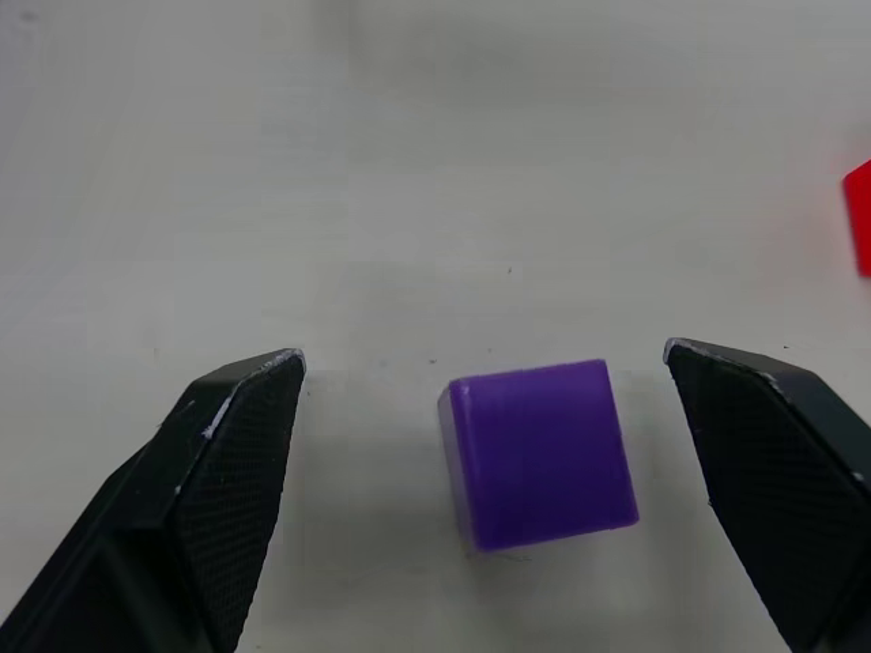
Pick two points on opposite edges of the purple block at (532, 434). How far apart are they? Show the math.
Real size ~ 2.7 cm
Opposite edges: (521, 371), (551, 537)
Apparent size = sqrt((551 - 521)**2 + (537 - 371)**2) = 169 px
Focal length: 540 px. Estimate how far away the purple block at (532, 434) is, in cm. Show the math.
Distance from the camera = focal length * real size / apparent size = 540 * 2.7 / 169 = 8.6 cm
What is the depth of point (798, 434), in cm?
6.5
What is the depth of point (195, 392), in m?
0.07
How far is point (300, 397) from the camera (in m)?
0.11
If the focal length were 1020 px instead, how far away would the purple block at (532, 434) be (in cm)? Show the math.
Distance from the camera = focal length * real size / apparent size = 1020 * 2.7 / 169 = 16.3 cm
